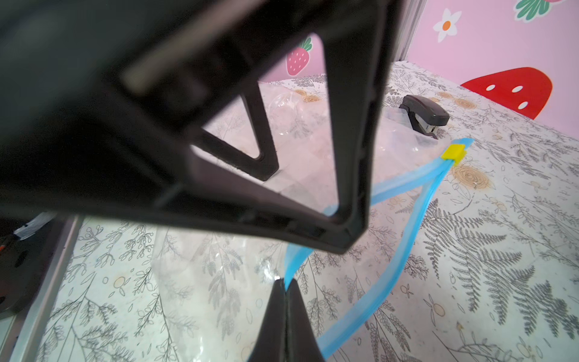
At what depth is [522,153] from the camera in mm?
306

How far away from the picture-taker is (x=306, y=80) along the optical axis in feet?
1.585

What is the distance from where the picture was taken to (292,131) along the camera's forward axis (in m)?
0.343

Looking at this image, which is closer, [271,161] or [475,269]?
[271,161]

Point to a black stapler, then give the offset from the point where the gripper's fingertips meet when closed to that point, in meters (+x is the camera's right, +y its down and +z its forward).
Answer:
(426,114), offset (0.211, -0.137, 0.210)

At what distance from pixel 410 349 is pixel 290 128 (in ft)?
0.956

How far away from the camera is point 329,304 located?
172mm

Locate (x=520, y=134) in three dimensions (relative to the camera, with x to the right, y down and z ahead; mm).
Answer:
(389, -65, 338)

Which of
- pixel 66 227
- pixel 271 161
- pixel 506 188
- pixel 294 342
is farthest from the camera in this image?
pixel 506 188

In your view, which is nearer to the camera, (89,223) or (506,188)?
(89,223)

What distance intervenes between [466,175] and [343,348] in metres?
0.264

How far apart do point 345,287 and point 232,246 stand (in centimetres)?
11.3

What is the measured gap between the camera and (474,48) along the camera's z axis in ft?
1.503

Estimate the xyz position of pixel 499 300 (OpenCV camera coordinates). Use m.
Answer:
(0.183, 0.100, 0.175)

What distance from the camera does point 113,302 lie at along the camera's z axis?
0.565 ft

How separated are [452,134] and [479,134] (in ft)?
0.149

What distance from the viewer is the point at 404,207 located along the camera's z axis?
0.239 m

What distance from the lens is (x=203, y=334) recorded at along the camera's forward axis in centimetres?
15.8
